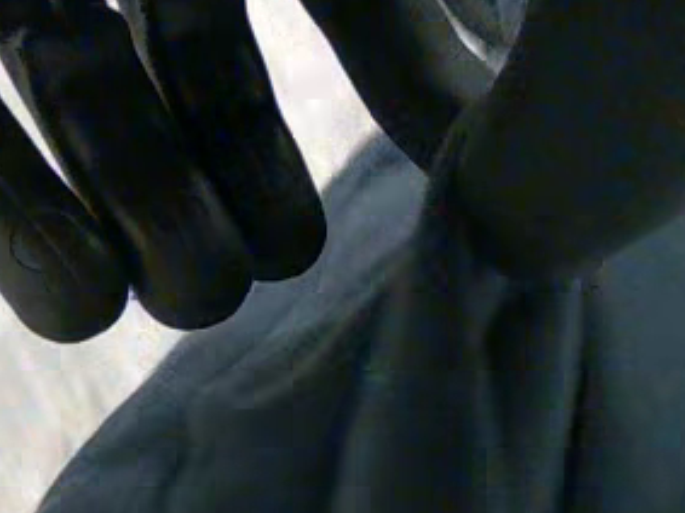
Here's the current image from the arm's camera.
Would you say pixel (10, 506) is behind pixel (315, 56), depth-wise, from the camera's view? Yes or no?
No.

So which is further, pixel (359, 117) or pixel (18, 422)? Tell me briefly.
Farther: pixel (359, 117)

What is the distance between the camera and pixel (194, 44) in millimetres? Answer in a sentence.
The camera is 134 mm from pixel (194, 44).

